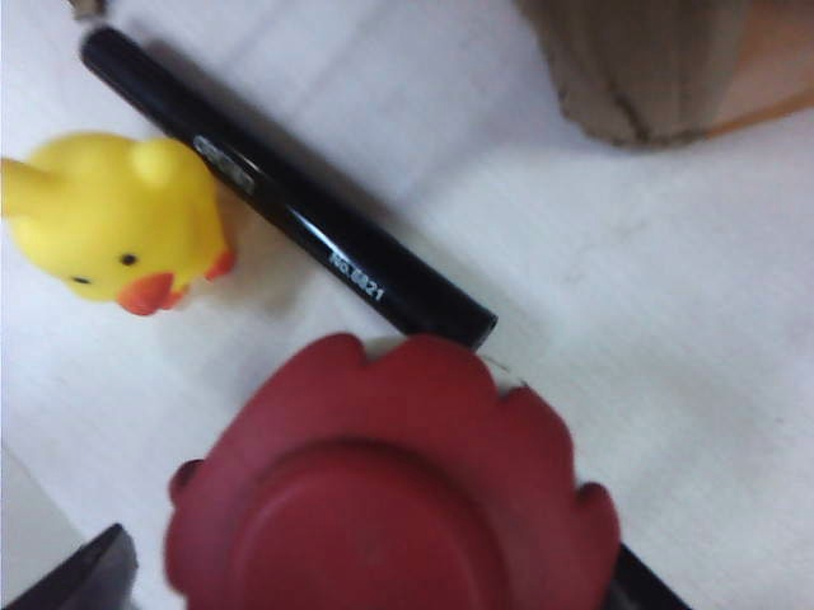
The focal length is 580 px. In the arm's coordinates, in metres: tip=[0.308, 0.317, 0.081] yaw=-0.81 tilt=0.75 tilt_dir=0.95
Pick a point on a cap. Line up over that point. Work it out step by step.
Cap: at (393, 507)
Where the gripper would land: (360, 528)
Offset right in the picture ≈ 0.010 m
Offset up in the picture ≈ 0.008 m
Picture right, in the arm's axes = (cos(yaw), sin(yaw)) = (cos(-0.81), sin(-0.81)) = (0.689, -0.724)
Picture up, in the arm's axes = (-sin(yaw), cos(yaw)) = (0.724, 0.689)
Move = offset right × picture right + offset up × picture up = 0.010 × (0.689, -0.724) + 0.008 × (0.724, 0.689) = (0.013, -0.002) m
New position = tip + move = (0.308, 0.317) + (0.013, -0.002) = (0.321, 0.315) m
Distance to move = √(0.013² + (-0.002)²) = 0.013 m
Lined up before moving (within 0.02 m)? 0.013 < 0.02, so yes
